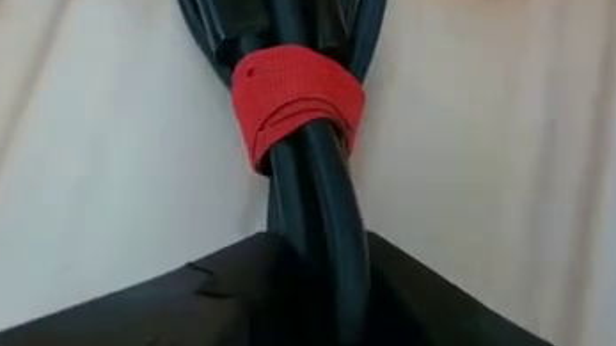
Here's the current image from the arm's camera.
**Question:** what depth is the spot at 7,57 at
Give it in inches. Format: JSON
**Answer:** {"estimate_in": 5.5}

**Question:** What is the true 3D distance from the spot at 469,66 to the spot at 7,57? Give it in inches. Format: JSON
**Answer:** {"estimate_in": 4.5}

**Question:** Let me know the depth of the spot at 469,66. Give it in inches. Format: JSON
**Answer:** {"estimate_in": 5.3}

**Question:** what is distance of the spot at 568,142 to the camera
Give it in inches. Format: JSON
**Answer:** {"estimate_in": 5.1}

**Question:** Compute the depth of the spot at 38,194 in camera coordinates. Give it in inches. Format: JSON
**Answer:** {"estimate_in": 5.1}

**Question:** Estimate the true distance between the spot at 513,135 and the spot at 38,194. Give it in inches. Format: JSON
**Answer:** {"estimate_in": 4.3}

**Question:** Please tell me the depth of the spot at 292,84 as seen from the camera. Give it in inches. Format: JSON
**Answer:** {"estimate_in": 4.1}

